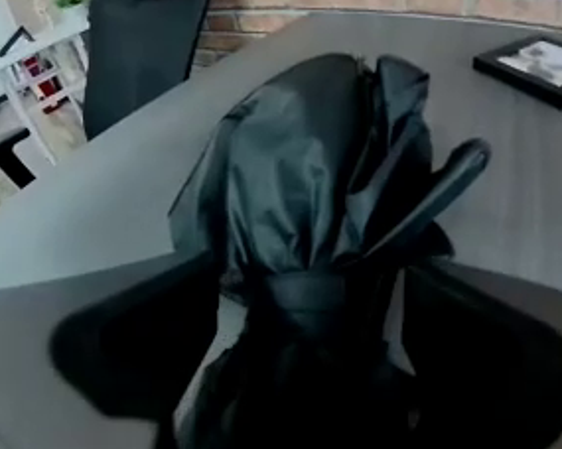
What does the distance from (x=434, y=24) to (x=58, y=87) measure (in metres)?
1.546

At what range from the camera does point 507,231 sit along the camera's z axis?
14.8 cm

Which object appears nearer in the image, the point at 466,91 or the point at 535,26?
the point at 466,91

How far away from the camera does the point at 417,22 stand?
0.366 m

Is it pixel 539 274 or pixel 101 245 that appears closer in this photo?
pixel 539 274

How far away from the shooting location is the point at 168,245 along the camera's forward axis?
0.194 meters

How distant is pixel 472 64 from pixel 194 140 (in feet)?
1.032

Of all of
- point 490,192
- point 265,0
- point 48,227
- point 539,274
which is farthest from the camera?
point 265,0

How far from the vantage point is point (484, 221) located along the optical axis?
15.6 cm

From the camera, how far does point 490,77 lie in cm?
23.7

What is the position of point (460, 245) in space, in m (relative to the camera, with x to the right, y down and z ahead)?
(0.097, 0.017, 0.153)

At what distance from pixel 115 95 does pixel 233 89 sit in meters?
0.599

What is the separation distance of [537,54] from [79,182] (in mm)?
507

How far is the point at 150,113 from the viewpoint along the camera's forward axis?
31.7 cm

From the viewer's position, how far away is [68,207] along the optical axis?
23.7cm

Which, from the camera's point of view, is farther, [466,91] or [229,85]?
[229,85]

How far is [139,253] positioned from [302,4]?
0.559m

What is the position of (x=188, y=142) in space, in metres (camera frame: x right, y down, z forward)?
(-0.087, -0.072, 0.265)

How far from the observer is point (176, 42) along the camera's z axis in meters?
0.565

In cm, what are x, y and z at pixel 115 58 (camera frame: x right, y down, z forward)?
(-47.4, -41.9, 67.7)

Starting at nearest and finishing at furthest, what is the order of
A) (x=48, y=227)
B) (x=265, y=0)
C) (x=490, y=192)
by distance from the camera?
(x=490, y=192), (x=48, y=227), (x=265, y=0)

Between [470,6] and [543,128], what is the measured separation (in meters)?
0.310

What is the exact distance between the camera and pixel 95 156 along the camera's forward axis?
27.8cm
